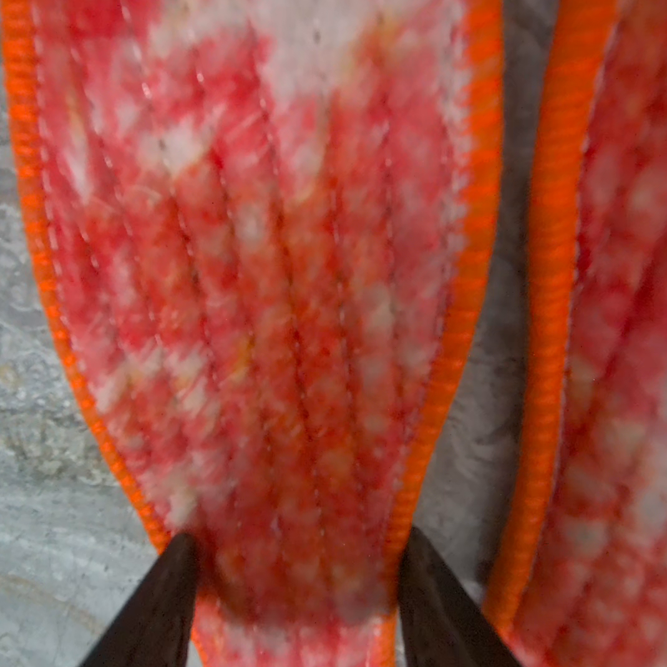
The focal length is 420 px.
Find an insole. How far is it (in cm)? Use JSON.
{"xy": [256, 99], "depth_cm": 6.2}
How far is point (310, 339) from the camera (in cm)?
7.4
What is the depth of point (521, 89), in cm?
6.4
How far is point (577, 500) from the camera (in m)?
0.078
